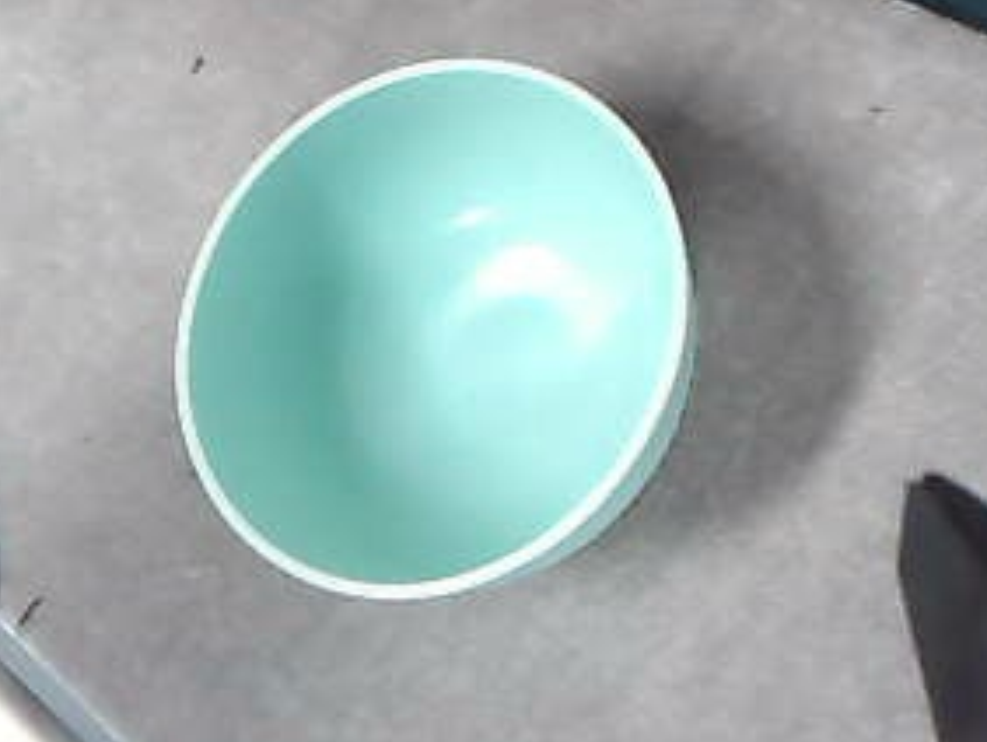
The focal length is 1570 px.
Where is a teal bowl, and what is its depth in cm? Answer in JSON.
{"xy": [439, 295], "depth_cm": 38.0}
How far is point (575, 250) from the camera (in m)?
0.369
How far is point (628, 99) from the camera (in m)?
0.398
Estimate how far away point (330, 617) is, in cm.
37.6
